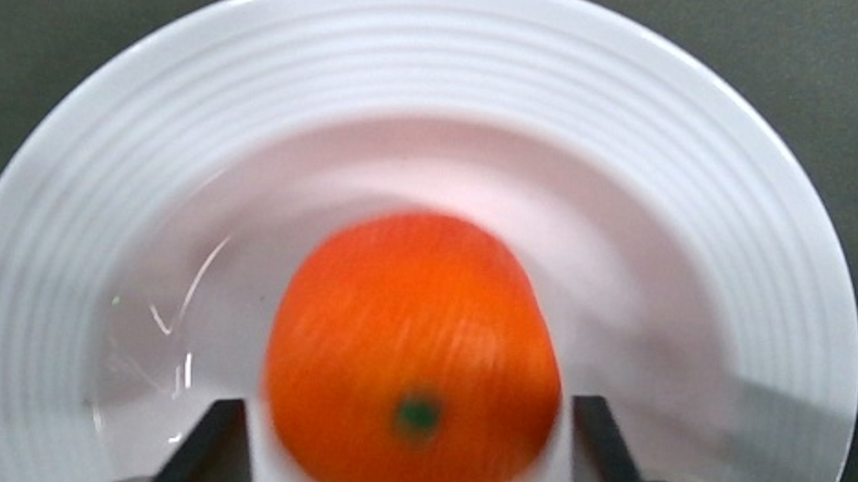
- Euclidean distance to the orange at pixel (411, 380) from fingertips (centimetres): 4
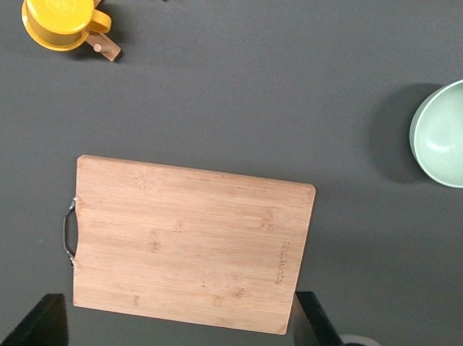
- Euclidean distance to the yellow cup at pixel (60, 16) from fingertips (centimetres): 35
